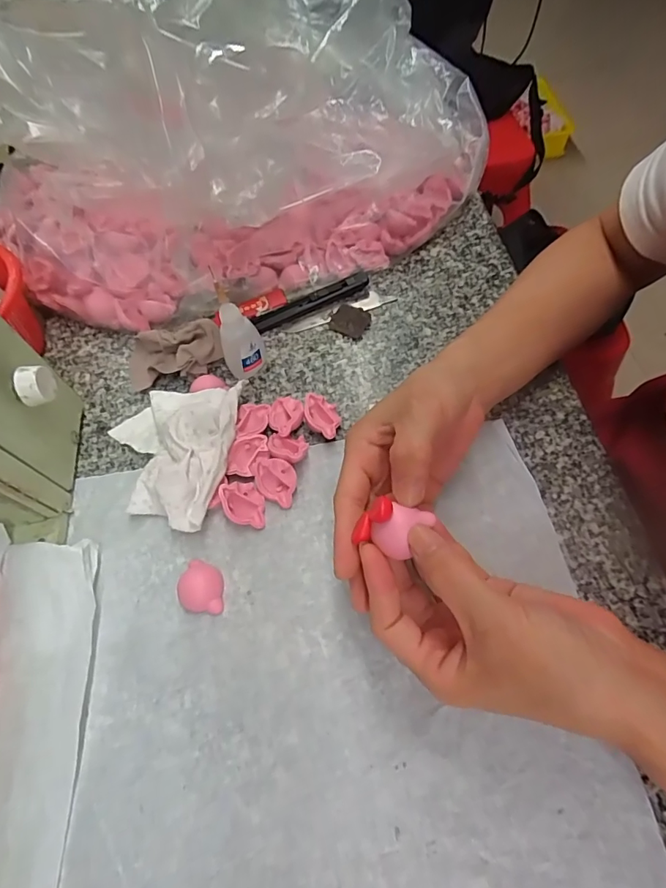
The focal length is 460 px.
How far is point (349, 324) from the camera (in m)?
0.40
